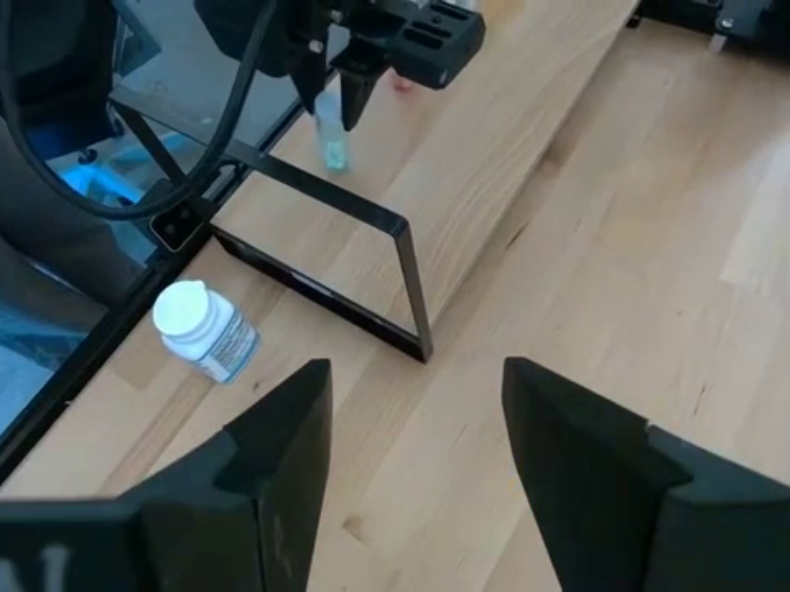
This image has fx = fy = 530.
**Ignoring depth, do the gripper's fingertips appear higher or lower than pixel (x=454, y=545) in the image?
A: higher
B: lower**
A

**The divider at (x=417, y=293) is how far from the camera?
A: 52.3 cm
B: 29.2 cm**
B

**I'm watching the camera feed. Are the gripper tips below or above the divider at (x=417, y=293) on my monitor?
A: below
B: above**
A

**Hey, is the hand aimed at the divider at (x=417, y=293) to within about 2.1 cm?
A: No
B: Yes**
A

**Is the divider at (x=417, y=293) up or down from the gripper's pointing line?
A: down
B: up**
A

